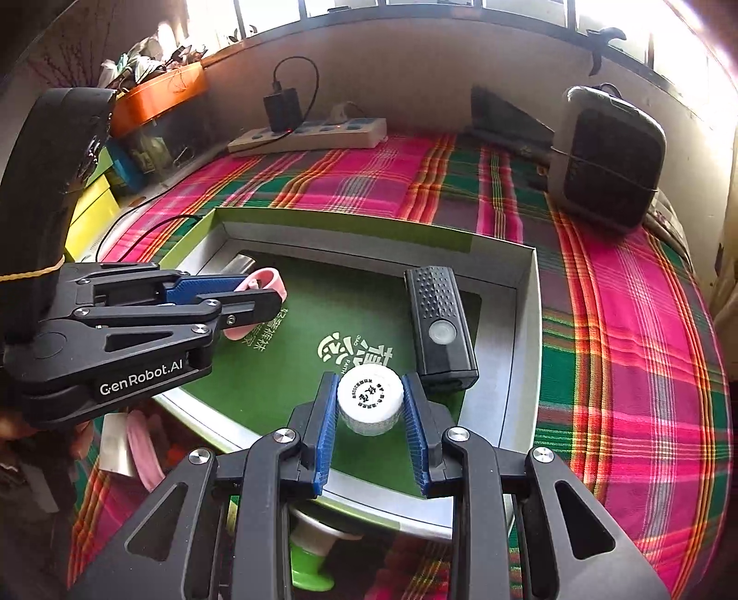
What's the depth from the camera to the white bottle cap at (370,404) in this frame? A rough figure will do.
about 11 cm

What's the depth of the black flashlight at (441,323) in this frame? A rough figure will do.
about 13 cm

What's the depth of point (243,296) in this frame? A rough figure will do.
about 14 cm

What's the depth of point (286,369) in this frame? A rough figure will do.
about 15 cm

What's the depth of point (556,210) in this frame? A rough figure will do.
about 22 cm

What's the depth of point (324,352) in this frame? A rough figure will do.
about 15 cm

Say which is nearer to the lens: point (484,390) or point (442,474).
point (442,474)

